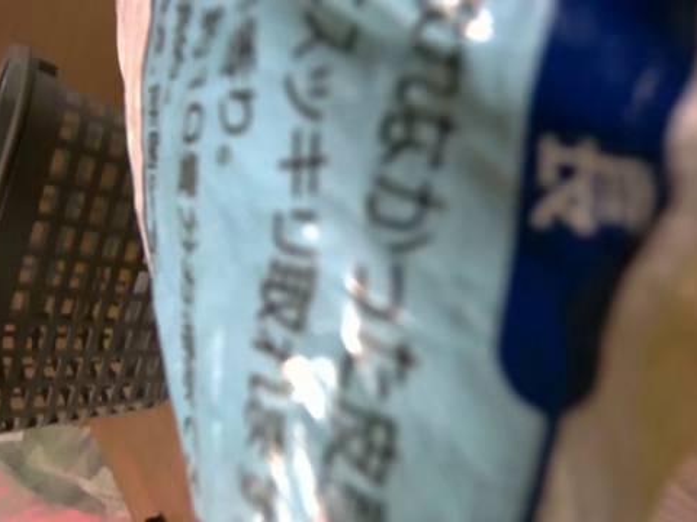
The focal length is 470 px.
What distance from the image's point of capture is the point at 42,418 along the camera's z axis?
0.50m

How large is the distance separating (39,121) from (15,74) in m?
0.10

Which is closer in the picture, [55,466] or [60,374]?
[60,374]

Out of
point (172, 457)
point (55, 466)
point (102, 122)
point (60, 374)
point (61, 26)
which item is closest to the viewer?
point (102, 122)

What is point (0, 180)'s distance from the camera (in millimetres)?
389

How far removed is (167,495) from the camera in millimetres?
639

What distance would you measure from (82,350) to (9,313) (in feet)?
0.29

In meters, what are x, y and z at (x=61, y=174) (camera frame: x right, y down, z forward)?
(-0.269, -0.081, 0.428)

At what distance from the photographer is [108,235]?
1.563ft

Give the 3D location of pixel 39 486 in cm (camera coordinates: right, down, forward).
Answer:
(-60.0, 43.9, 88.5)

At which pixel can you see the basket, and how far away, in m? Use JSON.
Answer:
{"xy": [29, 261], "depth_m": 0.430}

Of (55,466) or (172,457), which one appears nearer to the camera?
(172,457)

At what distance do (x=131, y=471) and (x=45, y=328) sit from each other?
38.3 cm

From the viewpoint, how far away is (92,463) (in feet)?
3.08

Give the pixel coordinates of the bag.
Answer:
(349, 261)

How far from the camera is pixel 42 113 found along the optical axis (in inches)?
15.74

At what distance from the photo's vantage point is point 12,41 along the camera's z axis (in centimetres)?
67.8

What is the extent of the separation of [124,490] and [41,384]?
0.35 meters

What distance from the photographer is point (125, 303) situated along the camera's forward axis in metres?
0.51
